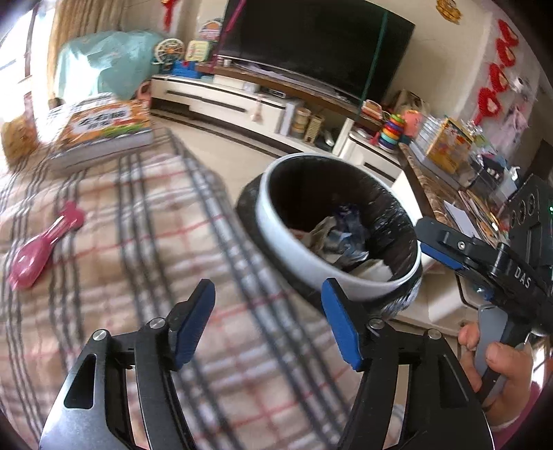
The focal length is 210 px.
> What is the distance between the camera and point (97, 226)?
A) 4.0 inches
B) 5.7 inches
B
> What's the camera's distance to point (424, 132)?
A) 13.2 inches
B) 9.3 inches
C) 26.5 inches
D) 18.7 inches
C
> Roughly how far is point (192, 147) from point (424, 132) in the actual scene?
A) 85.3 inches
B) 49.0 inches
B
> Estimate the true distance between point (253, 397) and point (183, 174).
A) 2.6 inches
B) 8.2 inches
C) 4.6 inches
B
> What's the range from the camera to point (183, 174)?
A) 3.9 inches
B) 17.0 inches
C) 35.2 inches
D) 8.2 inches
D
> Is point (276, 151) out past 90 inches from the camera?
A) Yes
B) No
B
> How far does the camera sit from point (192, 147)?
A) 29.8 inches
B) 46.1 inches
B
